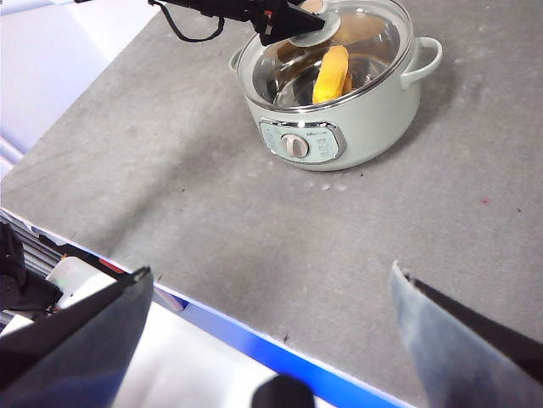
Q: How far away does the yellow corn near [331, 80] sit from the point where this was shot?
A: 50.0 centimetres
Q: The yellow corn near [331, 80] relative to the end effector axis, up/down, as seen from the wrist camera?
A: Up by 4.0 centimetres
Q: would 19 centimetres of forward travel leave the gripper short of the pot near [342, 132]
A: Yes
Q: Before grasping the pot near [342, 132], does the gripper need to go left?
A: No
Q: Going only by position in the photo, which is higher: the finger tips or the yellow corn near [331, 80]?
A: The yellow corn near [331, 80]
